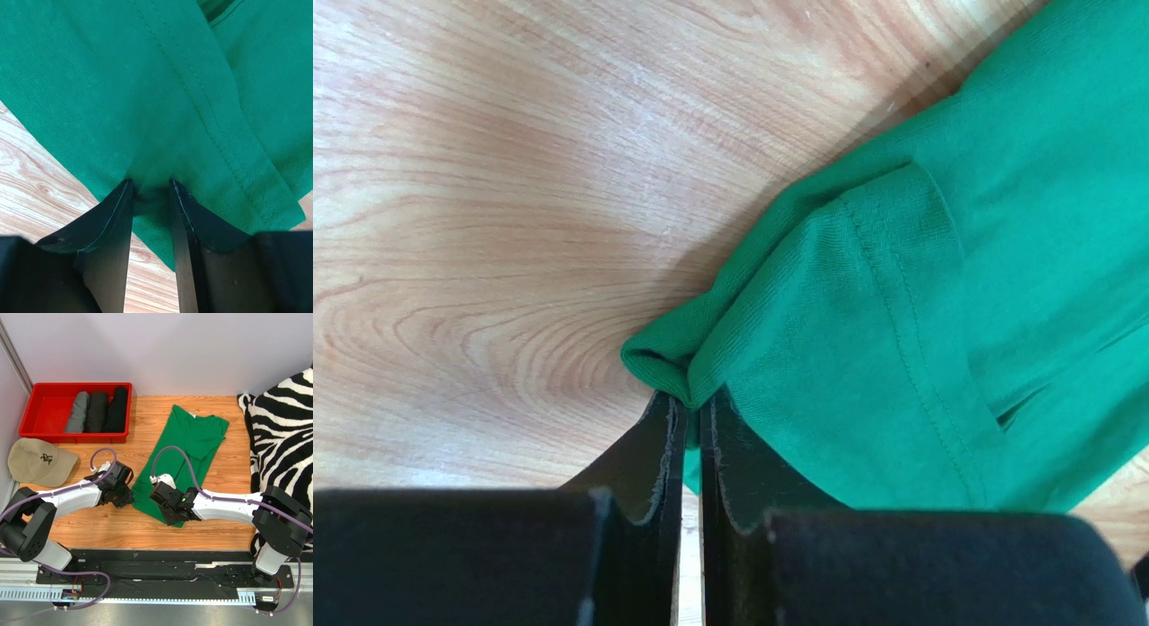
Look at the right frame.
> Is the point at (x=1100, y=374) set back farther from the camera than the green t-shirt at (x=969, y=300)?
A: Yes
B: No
A
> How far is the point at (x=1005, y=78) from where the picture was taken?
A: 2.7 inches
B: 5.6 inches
B
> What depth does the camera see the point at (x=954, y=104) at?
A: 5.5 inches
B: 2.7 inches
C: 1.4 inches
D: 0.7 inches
A
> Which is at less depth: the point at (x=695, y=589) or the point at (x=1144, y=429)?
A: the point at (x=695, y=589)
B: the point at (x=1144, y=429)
A
